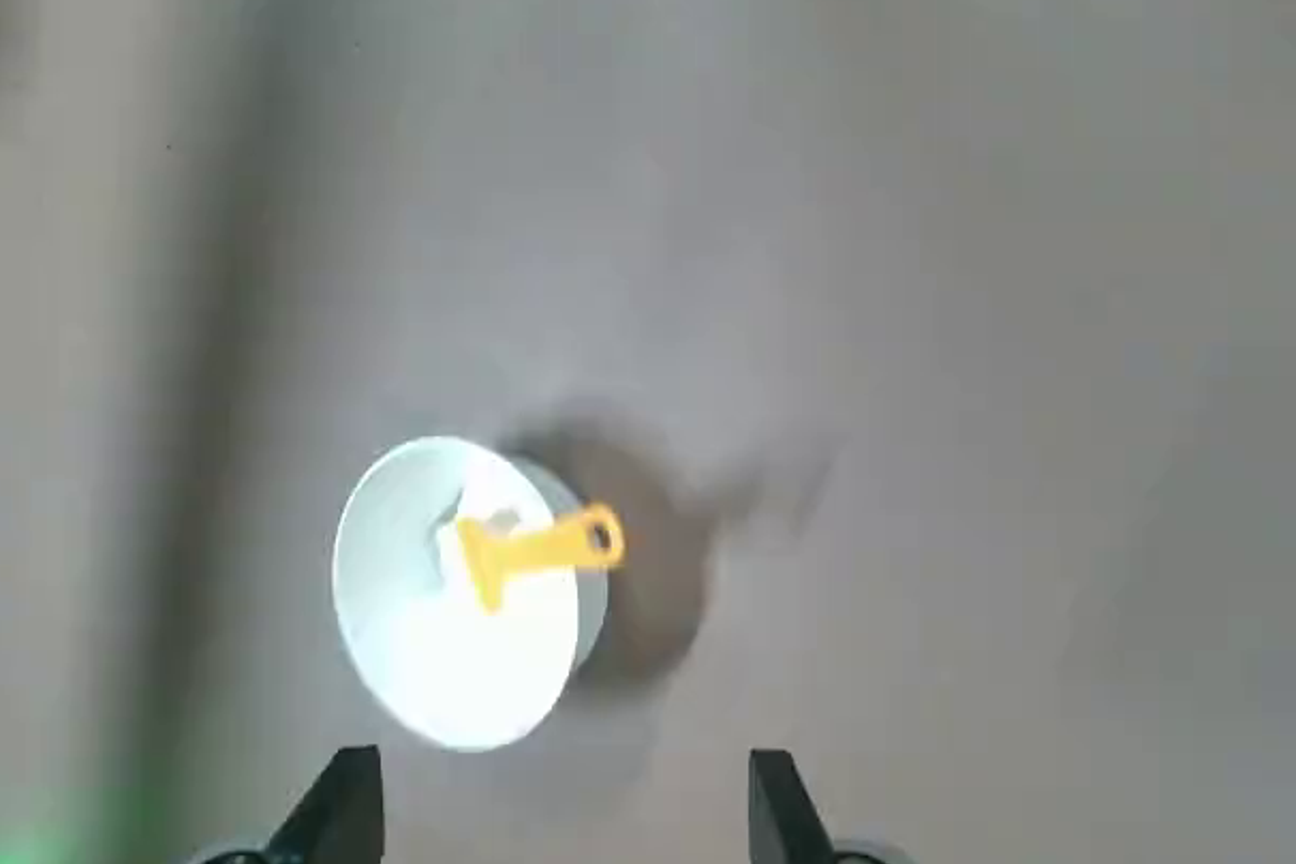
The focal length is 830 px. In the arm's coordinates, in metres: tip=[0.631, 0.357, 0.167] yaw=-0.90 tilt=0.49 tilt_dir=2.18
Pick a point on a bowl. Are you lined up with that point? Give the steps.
Bowl: at (460, 597)
Going straight down, the gripper lands at: (803, 598)
Offset right in the picture: about -0.144 m
Offset up in the picture: about -0.011 m
Picture right, in the arm's axes = (cos(yaw), sin(yaw)) = (cos(-0.90), sin(-0.90)) = (0.622, -0.783)
Picture up, in the arm's axes = (-sin(yaw), cos(yaw)) = (0.783, 0.622)
Move = offset right * picture right + offset up * picture up = -0.144 * (0.622, -0.783) + (-0.011) * (0.783, 0.622) = (-0.098, 0.106) m
Target = tip + move = (0.631, 0.357) + (-0.098, 0.106) = (0.533, 0.463) m
Length of the move = sqrt((-0.098)^2 + 0.106^2) = 0.144 m
Lined up (within 0.02 m)? 0.144 >= 0.02, so no
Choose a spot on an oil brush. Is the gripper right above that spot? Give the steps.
Oil brush: at (537, 544)
Going straight down, the gripper lands at: (803, 598)
Offset right in the picture: about -0.083 m
Offset up in the picture: about 0.021 m
Picture right, in the arm's axes = (cos(yaw), sin(yaw)) = (cos(-0.90), sin(-0.90)) = (0.622, -0.783)
Picture up, in the arm's axes = (-sin(yaw), cos(yaw)) = (0.783, 0.622)
Move = offset right * picture right + offset up * picture up = -0.083 * (0.622, -0.783) + 0.021 * (0.783, 0.622) = (-0.035, 0.078) m
Target = tip + move = (0.631, 0.357) + (-0.035, 0.078) = (0.596, 0.435) m
Length of the move = sqrt((-0.035)^2 + 0.078^2) = 0.085 m
Lined up (within 0.02 m)? 0.085 >= 0.02, so no
